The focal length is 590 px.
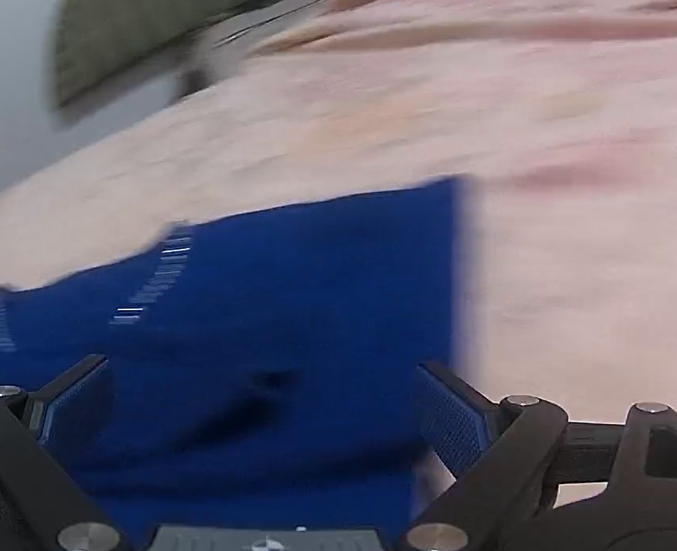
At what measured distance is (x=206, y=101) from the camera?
665mm

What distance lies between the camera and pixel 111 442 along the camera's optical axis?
0.24 meters

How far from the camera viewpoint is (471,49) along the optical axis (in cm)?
44.2

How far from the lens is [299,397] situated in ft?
0.74

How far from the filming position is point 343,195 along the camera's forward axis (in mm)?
347

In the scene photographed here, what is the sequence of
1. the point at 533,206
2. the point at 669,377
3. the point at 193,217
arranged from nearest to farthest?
the point at 669,377
the point at 533,206
the point at 193,217

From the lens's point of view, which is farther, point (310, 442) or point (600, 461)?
point (310, 442)

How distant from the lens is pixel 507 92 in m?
0.36

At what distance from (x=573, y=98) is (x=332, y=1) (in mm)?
449

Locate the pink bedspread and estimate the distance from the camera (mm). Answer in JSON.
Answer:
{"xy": [671, 210], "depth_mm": 225}

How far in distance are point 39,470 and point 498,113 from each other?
332 mm

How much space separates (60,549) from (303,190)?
331 mm

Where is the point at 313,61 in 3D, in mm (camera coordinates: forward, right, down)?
(597, -24, -224)

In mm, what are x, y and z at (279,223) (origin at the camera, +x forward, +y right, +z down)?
(342, -34, -30)

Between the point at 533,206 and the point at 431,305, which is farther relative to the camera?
the point at 533,206

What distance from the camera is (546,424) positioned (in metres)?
0.09

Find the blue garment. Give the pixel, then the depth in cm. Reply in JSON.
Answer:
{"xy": [312, 266], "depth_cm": 29.2}

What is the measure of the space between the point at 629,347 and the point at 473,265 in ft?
0.28

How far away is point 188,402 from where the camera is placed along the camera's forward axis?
248 millimetres
